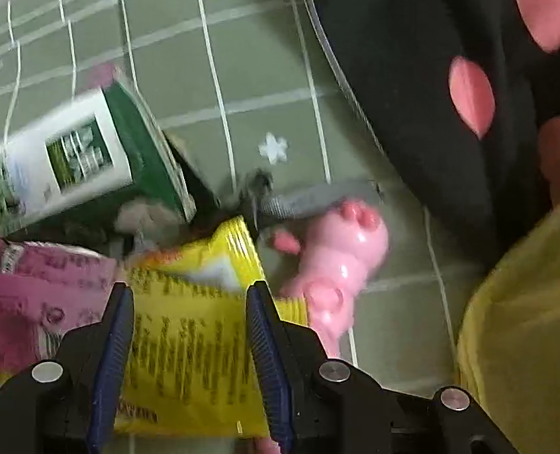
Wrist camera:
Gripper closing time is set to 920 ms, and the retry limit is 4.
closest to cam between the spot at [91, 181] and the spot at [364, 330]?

the spot at [91, 181]

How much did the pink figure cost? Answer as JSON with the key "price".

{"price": "can't tell from the photo"}

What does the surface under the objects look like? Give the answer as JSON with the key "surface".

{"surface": "greyish green with thin white lines forming a grid"}

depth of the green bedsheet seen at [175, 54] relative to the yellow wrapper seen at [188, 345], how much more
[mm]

about 65 millimeters

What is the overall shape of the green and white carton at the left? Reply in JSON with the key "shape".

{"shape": "box-like, with flat sides and straight edges"}

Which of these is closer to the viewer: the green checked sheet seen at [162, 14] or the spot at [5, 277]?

the spot at [5, 277]

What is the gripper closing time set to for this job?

920 ms

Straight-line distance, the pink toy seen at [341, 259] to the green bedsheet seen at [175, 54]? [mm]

about 134 millimeters

